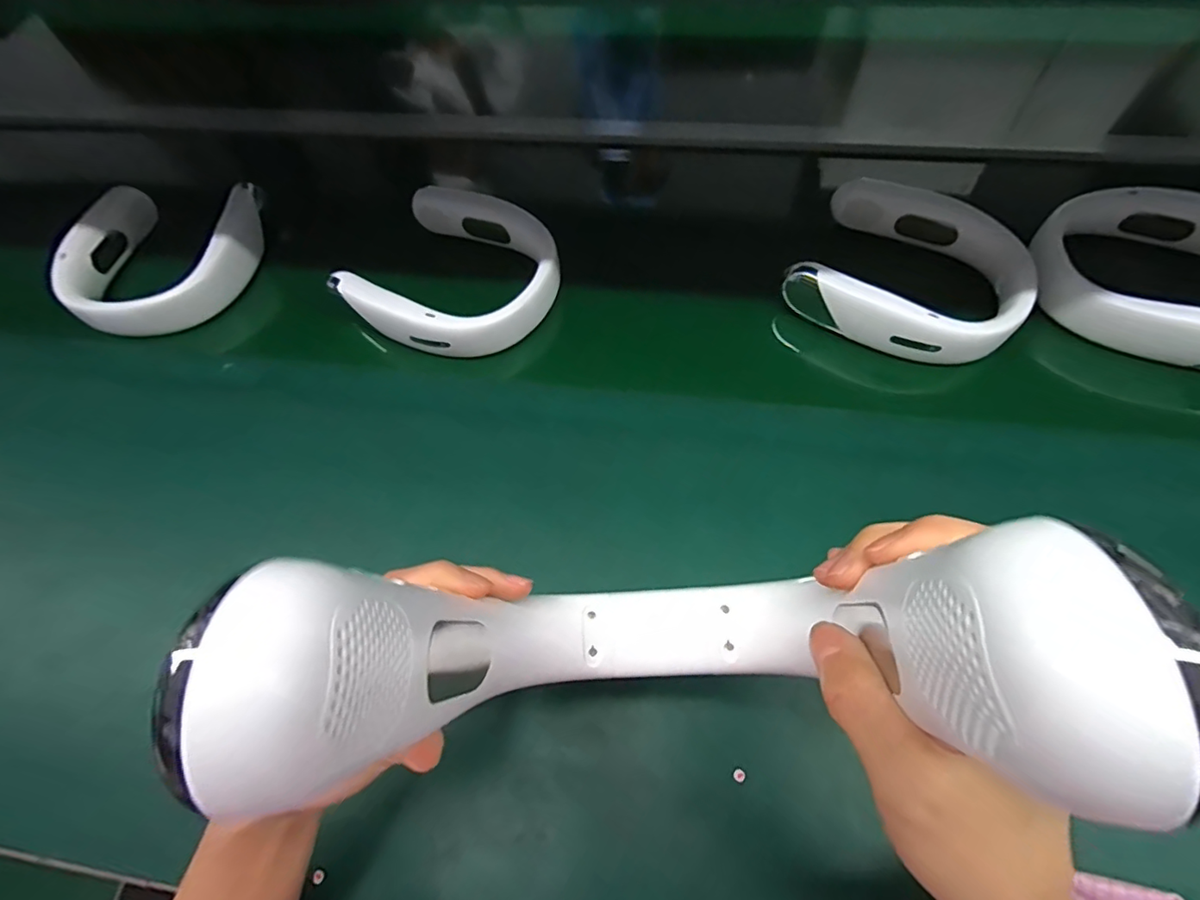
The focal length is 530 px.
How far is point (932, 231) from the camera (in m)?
0.484
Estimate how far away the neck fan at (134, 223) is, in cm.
55.6
